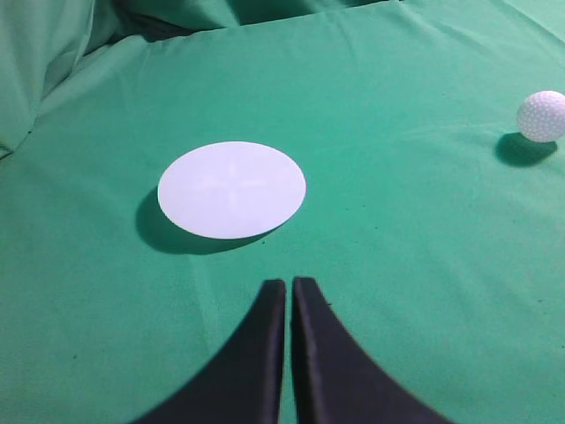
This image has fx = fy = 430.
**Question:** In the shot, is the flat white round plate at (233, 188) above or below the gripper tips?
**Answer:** The flat white round plate at (233, 188) appears above the gripper tips in the shot.

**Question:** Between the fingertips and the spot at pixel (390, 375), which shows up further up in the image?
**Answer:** In the image, the fingertips appear further up.

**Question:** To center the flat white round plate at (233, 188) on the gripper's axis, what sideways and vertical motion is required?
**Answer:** To line the gripper up with the flat white round plate at (233, 188) in its own frame, it should move 4.3 centimeters left and 4.6 centimeters down.

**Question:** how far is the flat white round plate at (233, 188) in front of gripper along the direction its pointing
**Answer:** The flat white round plate at (233, 188): 22.8 centimeters.

